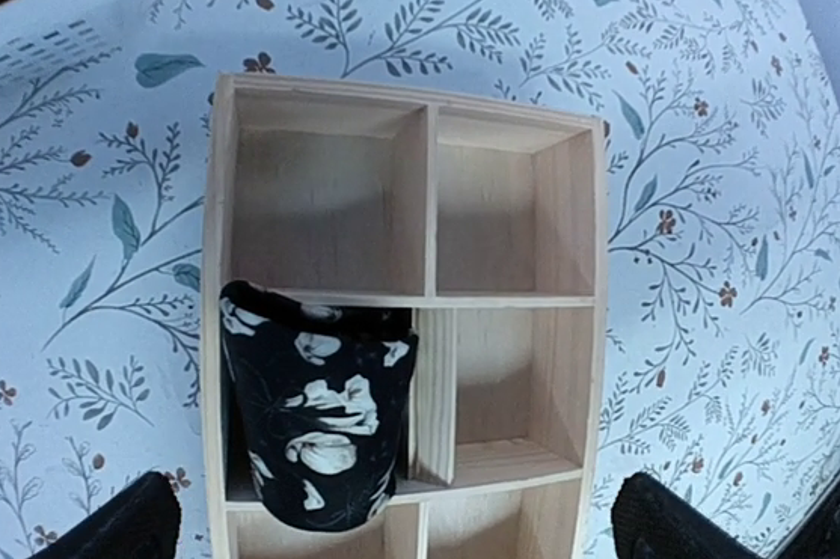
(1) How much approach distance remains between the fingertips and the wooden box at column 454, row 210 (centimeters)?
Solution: 17 cm
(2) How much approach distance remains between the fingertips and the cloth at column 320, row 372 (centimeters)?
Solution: 5 cm
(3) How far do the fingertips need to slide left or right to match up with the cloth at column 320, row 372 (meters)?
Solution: 0.02 m left
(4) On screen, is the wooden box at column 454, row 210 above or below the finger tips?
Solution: above
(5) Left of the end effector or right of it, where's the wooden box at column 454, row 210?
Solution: right
